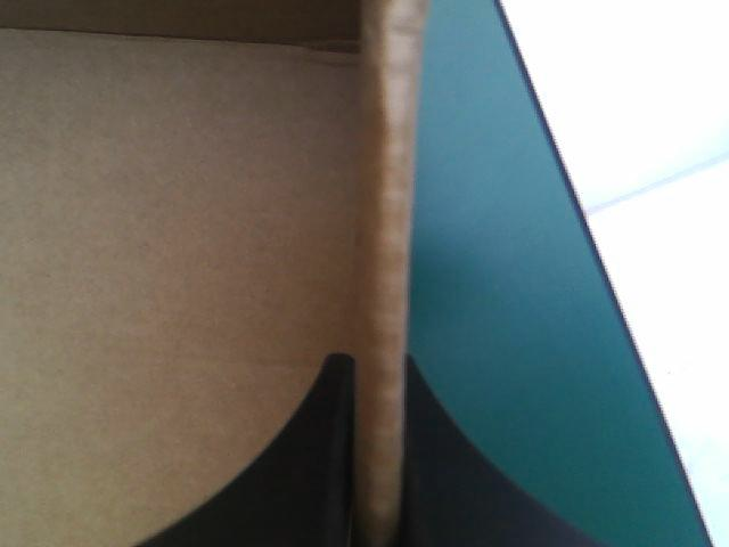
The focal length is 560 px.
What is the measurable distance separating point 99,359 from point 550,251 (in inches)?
5.90

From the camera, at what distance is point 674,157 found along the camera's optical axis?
22.5cm

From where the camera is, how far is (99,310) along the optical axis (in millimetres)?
180

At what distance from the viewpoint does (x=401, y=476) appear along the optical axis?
0.076 meters

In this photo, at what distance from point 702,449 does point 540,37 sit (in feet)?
0.607

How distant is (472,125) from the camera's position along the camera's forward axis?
18.0 centimetres

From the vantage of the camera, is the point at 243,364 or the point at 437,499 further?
the point at 243,364

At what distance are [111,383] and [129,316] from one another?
0.023 m

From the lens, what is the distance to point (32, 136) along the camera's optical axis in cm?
17.5

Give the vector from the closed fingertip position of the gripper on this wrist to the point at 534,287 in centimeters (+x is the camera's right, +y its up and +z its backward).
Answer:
(5.5, 1.9, -6.4)

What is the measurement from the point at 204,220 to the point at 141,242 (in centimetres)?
2.1

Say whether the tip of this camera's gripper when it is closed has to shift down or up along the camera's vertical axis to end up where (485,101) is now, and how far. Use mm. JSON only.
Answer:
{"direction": "up", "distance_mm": 78}

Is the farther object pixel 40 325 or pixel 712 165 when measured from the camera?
pixel 712 165

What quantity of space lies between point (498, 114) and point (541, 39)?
0.058m

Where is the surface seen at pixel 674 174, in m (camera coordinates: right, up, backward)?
(0.124, 0.029, -0.226)

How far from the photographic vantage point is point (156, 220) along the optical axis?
0.581 ft

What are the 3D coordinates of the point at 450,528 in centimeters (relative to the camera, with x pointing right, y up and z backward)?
(1.0, -3.1, -6.3)

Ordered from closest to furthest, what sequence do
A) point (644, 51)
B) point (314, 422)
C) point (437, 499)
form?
point (437, 499), point (314, 422), point (644, 51)

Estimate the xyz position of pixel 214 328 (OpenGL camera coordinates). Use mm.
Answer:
(-47, -26, -180)

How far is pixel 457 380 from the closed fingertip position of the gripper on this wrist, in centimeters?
7.5

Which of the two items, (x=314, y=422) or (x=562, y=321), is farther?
(x=562, y=321)

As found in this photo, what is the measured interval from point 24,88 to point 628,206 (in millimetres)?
219

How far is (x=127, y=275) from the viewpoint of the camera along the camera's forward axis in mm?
179

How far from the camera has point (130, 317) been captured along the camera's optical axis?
18.0 cm

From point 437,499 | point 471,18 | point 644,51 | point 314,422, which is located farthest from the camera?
point 644,51

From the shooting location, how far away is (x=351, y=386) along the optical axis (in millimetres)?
102

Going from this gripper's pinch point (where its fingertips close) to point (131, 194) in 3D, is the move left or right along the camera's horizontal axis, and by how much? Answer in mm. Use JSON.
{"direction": "left", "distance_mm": 73}
